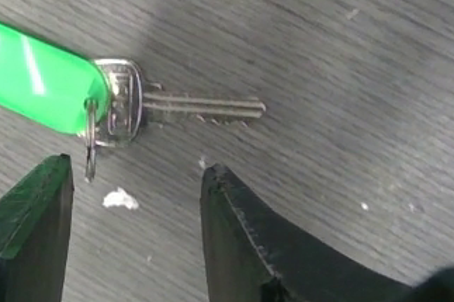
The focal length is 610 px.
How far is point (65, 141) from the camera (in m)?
0.178
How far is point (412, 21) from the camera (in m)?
0.150
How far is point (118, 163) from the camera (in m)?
0.176
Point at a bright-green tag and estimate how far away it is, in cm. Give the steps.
Location: (31, 76)
Edges: (15, 111), (45, 43)
Size in the image = √((45 - 15)² + (111 - 43)²) = 74 px
Actual size ≈ 2.2 cm
Distance = focal length × actual size / size in the image = 610 × 2.2 / 74 = 18.1 cm
